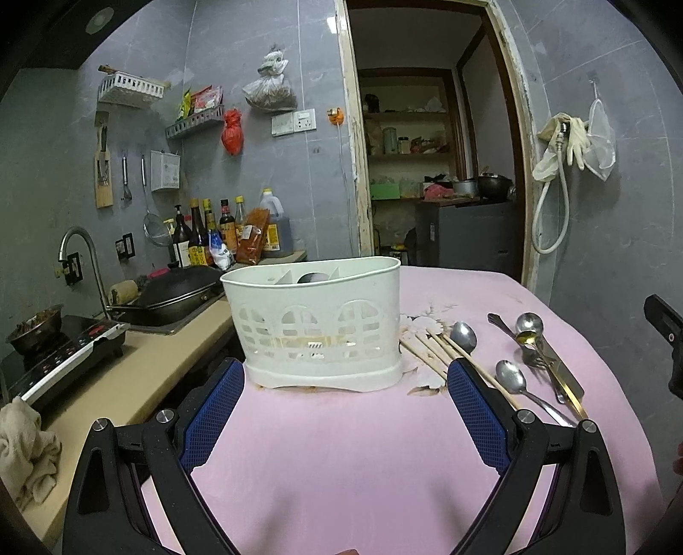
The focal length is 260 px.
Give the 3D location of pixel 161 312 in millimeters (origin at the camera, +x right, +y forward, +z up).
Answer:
(-413, 494, -56)

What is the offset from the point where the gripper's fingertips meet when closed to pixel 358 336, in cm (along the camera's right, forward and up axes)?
(1.5, 11.2, -1.0)

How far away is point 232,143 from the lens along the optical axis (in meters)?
0.815

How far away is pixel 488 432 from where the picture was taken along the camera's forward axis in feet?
0.217

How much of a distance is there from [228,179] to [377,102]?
1619 mm

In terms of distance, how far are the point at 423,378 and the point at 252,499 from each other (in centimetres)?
20.9

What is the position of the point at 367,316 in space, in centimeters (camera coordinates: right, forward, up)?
(2.3, 23.7, -2.6)

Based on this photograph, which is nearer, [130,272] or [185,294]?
[185,294]

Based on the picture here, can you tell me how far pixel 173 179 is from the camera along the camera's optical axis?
80.1cm

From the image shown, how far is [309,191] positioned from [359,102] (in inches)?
15.81

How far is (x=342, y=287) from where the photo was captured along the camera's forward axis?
22.5 centimetres

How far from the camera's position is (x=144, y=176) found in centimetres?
70.4

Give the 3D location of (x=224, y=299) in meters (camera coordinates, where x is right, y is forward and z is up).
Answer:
(-0.270, 0.557, -0.027)

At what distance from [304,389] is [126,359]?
1.079 ft

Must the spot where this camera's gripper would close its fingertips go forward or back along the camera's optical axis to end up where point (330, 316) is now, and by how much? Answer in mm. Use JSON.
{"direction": "forward", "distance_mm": 104}

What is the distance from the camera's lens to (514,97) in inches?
27.43

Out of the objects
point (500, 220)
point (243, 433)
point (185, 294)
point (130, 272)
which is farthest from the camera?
point (500, 220)

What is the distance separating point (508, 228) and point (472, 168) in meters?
0.858

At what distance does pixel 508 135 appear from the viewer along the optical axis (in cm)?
108.3

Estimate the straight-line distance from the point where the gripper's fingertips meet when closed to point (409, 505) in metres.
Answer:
0.125

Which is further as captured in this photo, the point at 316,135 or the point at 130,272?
the point at 316,135

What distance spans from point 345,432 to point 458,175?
219.3 centimetres

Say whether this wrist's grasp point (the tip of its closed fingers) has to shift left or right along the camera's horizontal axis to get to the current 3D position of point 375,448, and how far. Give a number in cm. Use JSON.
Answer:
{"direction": "right", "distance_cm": 2.7}

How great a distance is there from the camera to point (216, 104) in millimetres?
758

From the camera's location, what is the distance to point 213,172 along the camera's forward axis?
3.027 feet

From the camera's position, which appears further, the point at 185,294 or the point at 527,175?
the point at 527,175

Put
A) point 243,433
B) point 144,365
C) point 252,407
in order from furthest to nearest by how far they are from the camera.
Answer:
point 144,365 → point 252,407 → point 243,433
